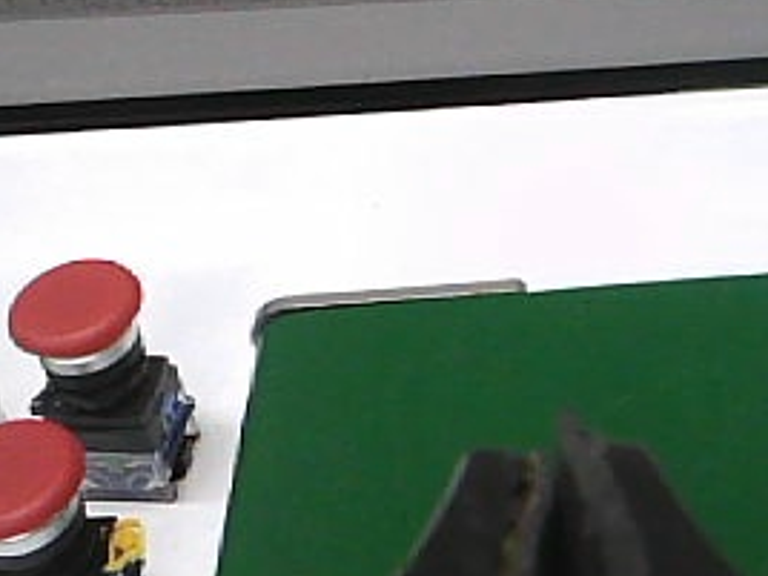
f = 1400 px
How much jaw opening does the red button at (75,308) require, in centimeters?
Something like 3.7 centimetres.
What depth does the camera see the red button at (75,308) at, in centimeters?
40.6 centimetres or so.
